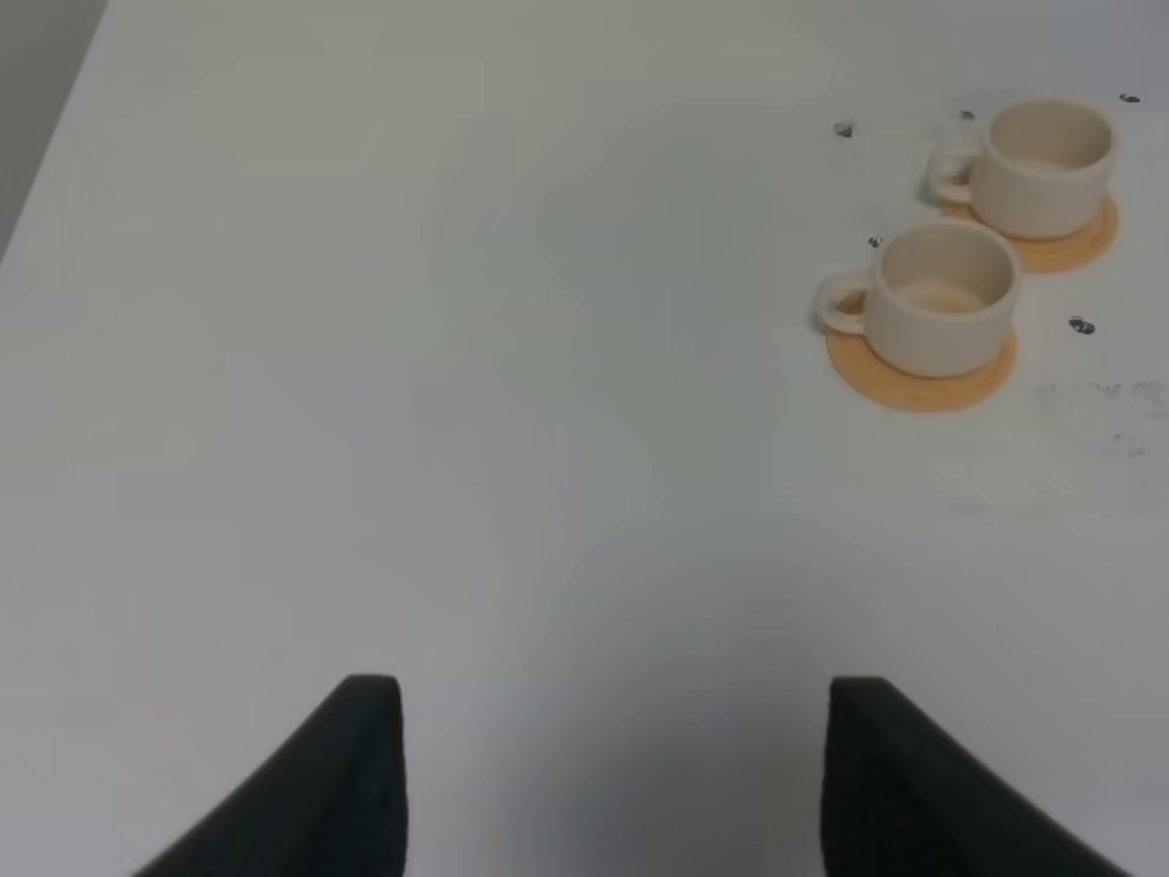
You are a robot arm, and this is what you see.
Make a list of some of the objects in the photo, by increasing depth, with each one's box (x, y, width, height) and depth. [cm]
round orange coaster: [827, 331, 190, 82]; 41.6 cm
beige cup: [818, 219, 203, 159]; 41.8 cm
round orange coaster: [944, 195, 176, 79]; 44.0 cm
beige cup: [928, 97, 190, 142]; 44.9 cm

